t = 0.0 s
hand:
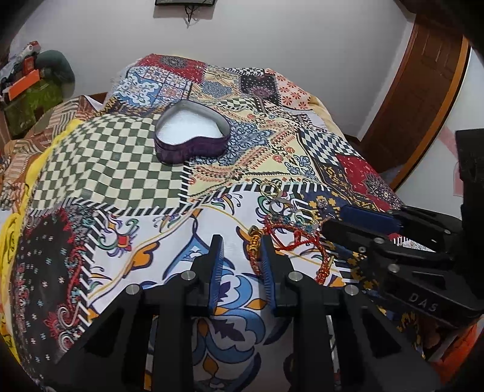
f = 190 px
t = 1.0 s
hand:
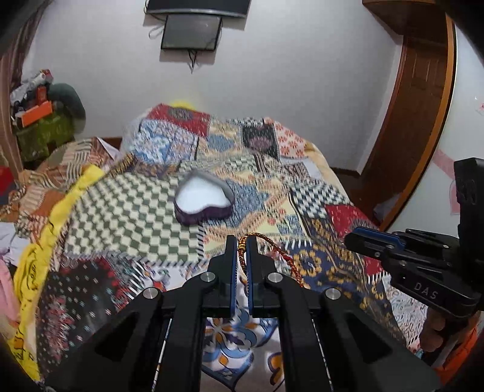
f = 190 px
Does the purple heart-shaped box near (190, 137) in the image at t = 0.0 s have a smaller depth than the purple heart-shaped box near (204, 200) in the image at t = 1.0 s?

Yes.

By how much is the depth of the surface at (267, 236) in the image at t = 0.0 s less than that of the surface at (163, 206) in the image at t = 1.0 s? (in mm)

183 mm.

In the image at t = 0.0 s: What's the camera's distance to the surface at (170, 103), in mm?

398 mm.

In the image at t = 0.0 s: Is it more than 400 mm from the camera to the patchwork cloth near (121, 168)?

No.

